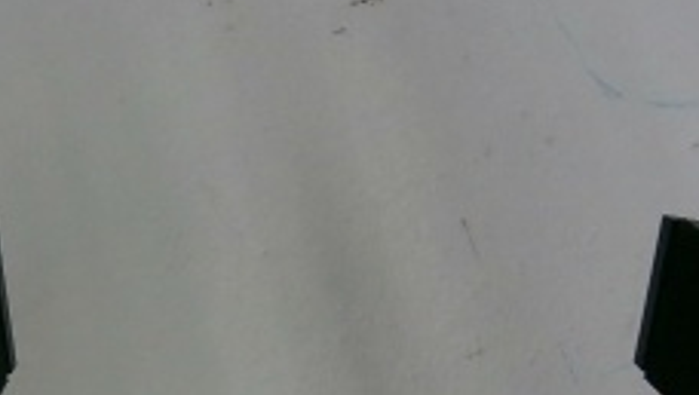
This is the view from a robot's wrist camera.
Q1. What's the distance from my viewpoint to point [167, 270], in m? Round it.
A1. 0.24

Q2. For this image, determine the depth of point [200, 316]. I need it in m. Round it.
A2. 0.23

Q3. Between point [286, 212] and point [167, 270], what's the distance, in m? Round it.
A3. 0.05

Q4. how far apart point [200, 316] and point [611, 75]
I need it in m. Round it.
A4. 0.17

